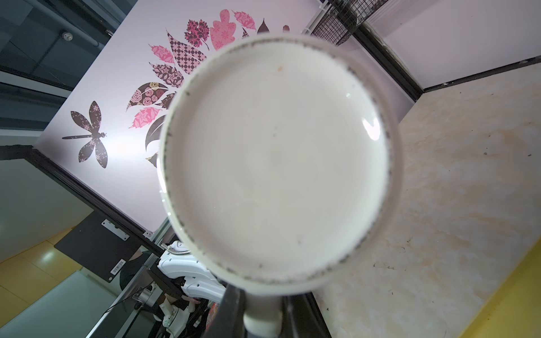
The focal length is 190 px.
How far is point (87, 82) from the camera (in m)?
0.640
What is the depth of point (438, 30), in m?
0.534
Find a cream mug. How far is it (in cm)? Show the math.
Pixel: (284, 95)
Edges: (190, 78), (358, 254)
Size in the image = sqrt((358 - 190)^2 + (254 - 78)^2) = 243 px
Physical size: about 6.8 cm
Distance = focal length * physical size / size in the image = 190 * 6.8 / 243 = 5.3 cm
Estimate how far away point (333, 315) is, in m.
0.426
